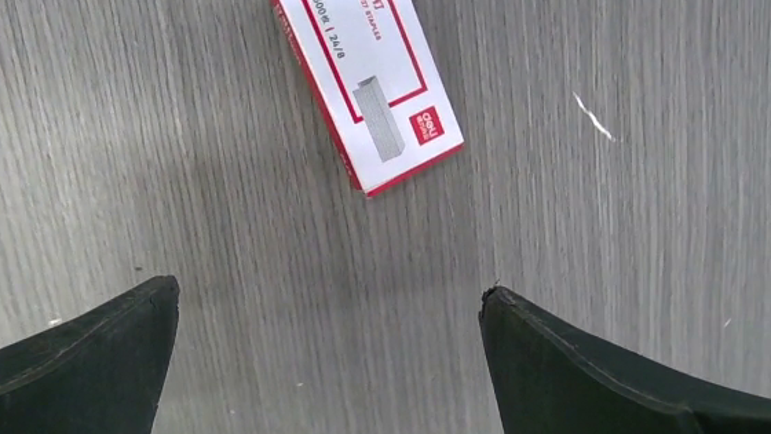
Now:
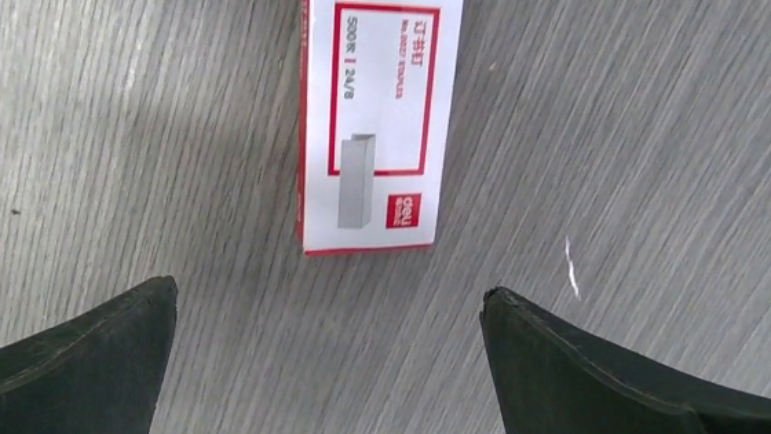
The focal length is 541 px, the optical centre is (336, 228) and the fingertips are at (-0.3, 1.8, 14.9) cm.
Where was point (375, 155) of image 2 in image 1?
[383, 91]
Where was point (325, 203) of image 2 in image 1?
[363, 147]
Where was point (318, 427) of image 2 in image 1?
[452, 351]
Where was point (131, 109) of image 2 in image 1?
[188, 149]
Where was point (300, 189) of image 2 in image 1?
[340, 146]
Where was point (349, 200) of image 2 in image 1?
[380, 136]
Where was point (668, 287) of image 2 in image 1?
[688, 95]
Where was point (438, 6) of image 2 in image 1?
out of view
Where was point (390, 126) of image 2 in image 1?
[383, 63]
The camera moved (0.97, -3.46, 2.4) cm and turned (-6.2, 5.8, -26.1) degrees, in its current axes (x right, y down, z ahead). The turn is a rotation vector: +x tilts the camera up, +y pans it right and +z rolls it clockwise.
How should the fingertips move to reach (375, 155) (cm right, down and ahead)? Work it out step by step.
Match in image 1: (383, 91)
Lens distortion: small
With the camera's turn undone = (383, 91) rotated by (6.2, -5.8, 26.1) degrees = (400, 54)
Shift in y = 54 - 155 = -101 px
Pixels from centre = 54 - 228 = -174 px
Depth = (focal length · move down - pixels from centre · move ahead) / shift = (541 · (-3.46) - (-174) · 2.4) / (-101) = (-1871.86 - (-417.6)) / (-101) = -1454.26 / (-101) = 14.4 cm
Right of the camera = (x - centre x) · depth / focal length = (375 - 336) · 14.4 / 541 = 1.0 cm
Down from the camera = (y - centre y) · depth / focal length = (155 - 228) · 14.4 / 541 = -1.9 cm
Offset = (right, down, depth) - fingertips = (1.0, -1.9, 14.4) - (-0.3, 1.8, 14.9) = (1.3, -3.7, -0.5) cm
Between the fingers? no
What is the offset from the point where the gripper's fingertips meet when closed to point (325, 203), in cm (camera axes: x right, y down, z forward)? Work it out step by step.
Match in image 1: (363, 147)
Lens distortion: small
With the camera's turn undone = (363, 147) rotated by (6.2, -5.8, 26.1) degrees = (357, 97)
Shift in y = 97 - 203 = -106 px
Pixels from centre = 97 - 228 = -131 px
Depth = (focal length · move down - pixels from centre · move ahead) / shift = (541 · (-3.46) - (-131) · 2.4) / (-106) = (-1871.86 - (-314.4)) / (-106) = -1557.46 / (-106) = 14.7 cm
Right of the camera = (x - centre x) · depth / focal length = (325 - 336) · 14.7 / 541 = -0.3 cm
Down from the camera = (y - centre y) · depth / focal length = (203 - 228) · 14.7 / 541 = -0.7 cm
Offset = (right, down, depth) - fingertips = (-0.3, -0.7, 14.7) - (-0.3, 1.8, 14.9) = (0.0, -2.5, -0.2) cm
Between the fingers? no
